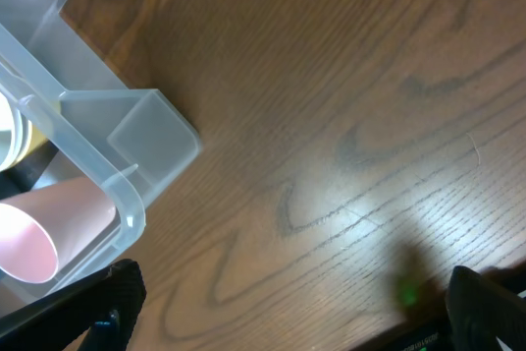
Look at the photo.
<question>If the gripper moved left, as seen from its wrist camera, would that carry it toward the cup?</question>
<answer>yes</answer>
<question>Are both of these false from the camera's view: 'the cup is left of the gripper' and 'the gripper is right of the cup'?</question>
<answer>no</answer>
